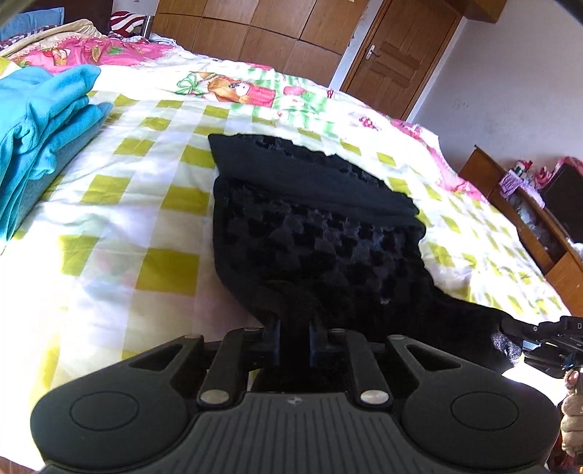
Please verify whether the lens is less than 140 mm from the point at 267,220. no
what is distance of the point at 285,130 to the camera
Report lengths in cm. approximately 55.3 cm
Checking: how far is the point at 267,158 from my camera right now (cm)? approximately 40.2 cm
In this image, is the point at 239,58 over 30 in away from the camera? yes
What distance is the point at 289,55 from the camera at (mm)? approximately 1796 mm
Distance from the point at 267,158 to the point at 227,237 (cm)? approximately 18.6 cm
